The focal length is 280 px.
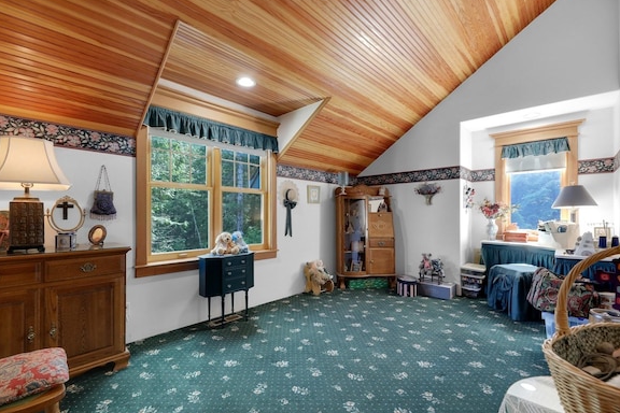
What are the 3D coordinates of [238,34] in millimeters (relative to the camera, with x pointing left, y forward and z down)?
(604, 2383, -1427)

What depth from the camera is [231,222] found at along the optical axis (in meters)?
3.69

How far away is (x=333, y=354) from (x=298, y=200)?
245cm

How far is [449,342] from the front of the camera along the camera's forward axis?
280 cm

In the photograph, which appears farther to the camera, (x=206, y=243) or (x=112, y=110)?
(x=206, y=243)

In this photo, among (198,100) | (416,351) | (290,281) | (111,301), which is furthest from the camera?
(290,281)

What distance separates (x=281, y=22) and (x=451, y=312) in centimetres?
377

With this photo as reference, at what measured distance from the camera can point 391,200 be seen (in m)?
5.15

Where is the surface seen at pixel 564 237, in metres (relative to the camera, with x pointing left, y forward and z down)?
(-3.37, 3.90, 0.42)

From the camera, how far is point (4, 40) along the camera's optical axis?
5.73 ft

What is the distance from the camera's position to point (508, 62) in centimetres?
410

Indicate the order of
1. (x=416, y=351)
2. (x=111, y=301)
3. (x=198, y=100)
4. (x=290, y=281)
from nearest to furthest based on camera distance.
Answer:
(x=111, y=301) < (x=416, y=351) < (x=198, y=100) < (x=290, y=281)

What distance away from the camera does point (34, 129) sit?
7.15ft

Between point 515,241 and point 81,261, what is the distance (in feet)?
17.7

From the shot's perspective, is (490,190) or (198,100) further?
(490,190)

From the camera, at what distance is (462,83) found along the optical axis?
448cm

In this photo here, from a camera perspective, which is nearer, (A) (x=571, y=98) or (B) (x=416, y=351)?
(B) (x=416, y=351)

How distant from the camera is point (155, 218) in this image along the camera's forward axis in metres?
2.97

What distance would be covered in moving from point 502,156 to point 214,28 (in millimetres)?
4513

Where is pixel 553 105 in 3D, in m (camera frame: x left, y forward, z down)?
(-3.16, 3.87, -1.30)

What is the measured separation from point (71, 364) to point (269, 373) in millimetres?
1431

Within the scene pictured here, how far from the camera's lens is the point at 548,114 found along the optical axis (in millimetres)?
4171

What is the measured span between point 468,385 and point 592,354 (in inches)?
69.5
